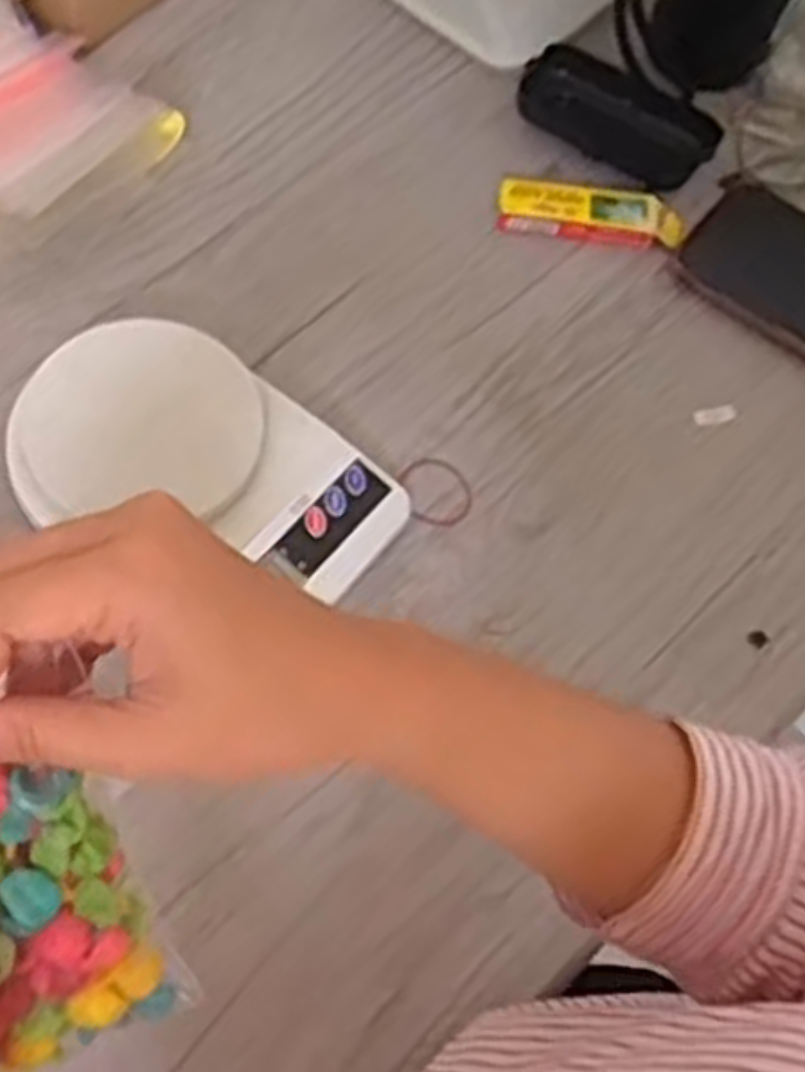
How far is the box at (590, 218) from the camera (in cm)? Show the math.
Opposite edges: (495, 203), (685, 226)
Actual size ≈ 10.4 cm
Size in the image = √((685 - 495)² + (226 - 203)²) = 191 px
Focal length ≈ 1260 px
Depth = focal length · actual size / size in the image = 1260 · 10.4 / 191 = 68.6 cm
